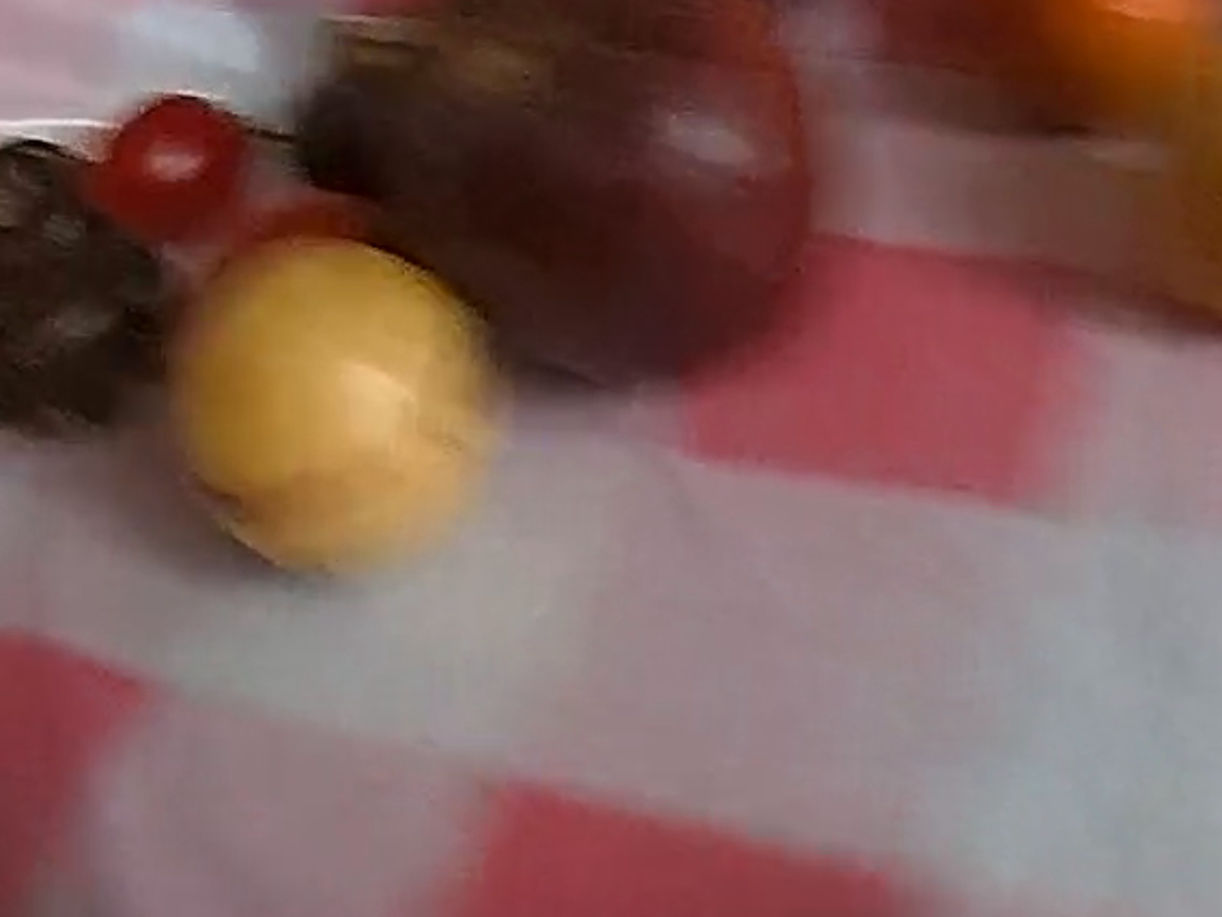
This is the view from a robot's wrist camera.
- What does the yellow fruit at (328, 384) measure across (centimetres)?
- About 4.4 centimetres across.
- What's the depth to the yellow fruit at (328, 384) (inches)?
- Maybe 6.4 inches.
